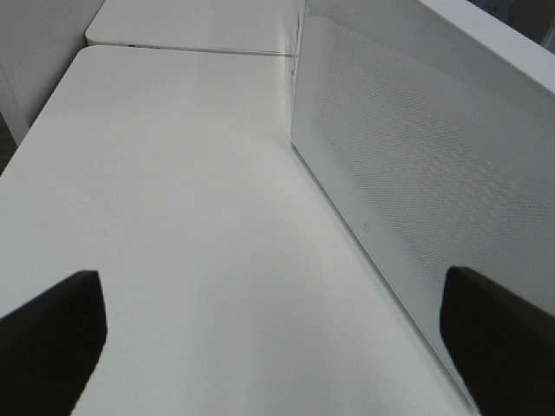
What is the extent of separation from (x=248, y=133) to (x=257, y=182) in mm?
89

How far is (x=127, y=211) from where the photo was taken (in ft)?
1.500

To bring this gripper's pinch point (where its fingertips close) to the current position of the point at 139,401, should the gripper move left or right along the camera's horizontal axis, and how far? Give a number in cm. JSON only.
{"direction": "left", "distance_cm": 10.4}

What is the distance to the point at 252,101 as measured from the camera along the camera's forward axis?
59.6cm

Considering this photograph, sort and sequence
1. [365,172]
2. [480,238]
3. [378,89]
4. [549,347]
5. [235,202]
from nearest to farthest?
[549,347], [480,238], [378,89], [365,172], [235,202]

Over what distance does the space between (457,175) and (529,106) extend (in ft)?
0.235

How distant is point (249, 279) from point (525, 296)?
0.230 m

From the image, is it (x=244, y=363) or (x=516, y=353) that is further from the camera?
(x=244, y=363)

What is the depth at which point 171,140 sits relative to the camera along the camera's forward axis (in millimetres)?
536

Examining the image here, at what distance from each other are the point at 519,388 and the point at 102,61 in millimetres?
683

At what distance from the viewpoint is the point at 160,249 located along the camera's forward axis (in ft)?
1.401

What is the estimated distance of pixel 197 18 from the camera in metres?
0.749

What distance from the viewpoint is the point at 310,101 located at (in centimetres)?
45.9

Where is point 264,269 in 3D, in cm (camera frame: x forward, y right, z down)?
(41.4, -1.1, 7.8)

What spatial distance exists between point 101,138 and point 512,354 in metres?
0.527

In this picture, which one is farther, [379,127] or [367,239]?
[367,239]

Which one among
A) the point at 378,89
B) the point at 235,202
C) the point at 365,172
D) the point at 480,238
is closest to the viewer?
the point at 480,238

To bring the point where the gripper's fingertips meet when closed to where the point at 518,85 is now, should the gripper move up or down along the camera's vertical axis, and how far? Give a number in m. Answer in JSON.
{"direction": "up", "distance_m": 0.086}

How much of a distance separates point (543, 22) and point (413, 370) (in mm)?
370

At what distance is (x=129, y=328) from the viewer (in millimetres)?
370

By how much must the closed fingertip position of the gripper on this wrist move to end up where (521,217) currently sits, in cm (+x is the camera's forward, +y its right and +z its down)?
(12.6, 14.0, -1.5)

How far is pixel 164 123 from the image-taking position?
559 mm

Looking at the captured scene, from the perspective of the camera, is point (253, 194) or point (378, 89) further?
point (253, 194)

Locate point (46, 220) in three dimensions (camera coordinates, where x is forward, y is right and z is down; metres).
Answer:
(0.446, -0.237, 0.033)

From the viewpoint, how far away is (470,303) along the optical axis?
107mm

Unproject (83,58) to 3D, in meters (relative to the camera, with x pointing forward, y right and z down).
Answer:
(0.655, -0.291, -0.198)

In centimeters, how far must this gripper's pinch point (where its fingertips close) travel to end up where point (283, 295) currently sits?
28.3
